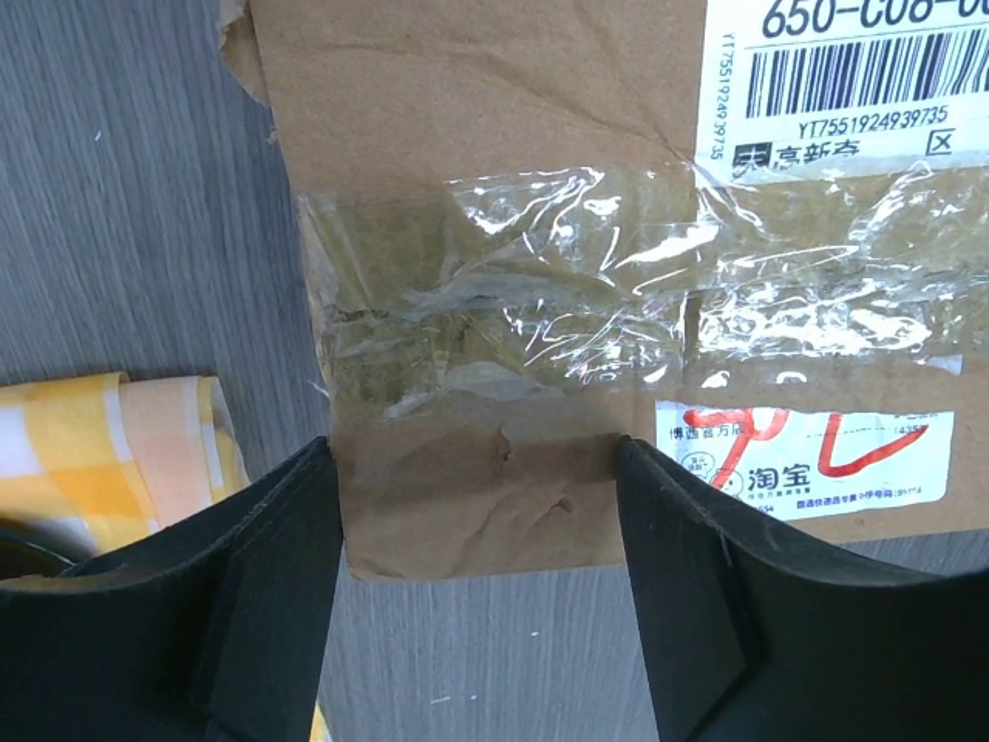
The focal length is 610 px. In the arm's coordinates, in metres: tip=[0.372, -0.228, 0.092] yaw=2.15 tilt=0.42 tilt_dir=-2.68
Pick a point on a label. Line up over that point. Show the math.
Label: at (791, 464)
Where the gripper would land: (482, 448)
Error right in the image ≈ 0.076 m
Error up in the image ≈ -0.003 m
Image right, in the arm's axes = (cos(yaw), sin(yaw)) = (cos(2.15), sin(2.15)) = (-0.547, 0.837)
Image up, in the arm's axes = (-sin(yaw), cos(yaw)) = (-0.837, -0.547)
Move = error right * image right + error up * image up = 0.076 * (-0.547, 0.837) + (-0.003) * (-0.837, -0.547) = (-0.039, 0.065) m
Goal = tip + move = (0.372, -0.228) + (-0.039, 0.065) = (0.333, -0.163) m
Length of the move = sqrt((-0.039)^2 + 0.065^2) = 0.076 m
Lined up already (within 0.02 m)? 0.076 >= 0.02, so no
